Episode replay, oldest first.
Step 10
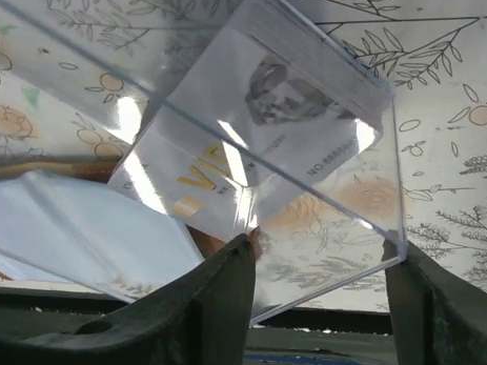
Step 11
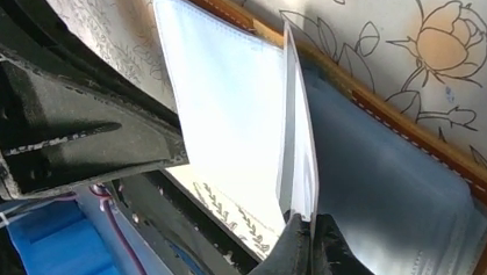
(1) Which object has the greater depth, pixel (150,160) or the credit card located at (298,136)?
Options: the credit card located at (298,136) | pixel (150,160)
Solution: pixel (150,160)
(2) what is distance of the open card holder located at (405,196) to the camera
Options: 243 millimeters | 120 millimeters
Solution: 120 millimeters
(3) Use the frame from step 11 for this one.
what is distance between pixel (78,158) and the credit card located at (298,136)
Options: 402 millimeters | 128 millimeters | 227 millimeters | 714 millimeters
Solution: 128 millimeters
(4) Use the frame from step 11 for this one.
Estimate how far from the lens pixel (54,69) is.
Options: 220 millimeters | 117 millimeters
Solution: 220 millimeters
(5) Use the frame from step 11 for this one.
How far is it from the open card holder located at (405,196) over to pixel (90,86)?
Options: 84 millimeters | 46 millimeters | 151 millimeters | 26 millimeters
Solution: 151 millimeters
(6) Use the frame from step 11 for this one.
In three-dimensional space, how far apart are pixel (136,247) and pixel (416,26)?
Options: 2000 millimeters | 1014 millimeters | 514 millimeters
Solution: 514 millimeters
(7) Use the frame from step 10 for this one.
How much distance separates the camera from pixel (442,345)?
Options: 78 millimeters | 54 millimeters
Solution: 78 millimeters
